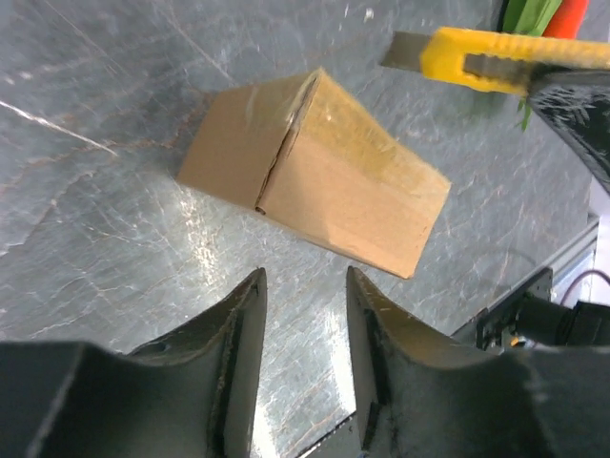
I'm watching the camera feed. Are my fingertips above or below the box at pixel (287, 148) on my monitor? Below
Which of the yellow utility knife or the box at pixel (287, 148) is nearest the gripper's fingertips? The box
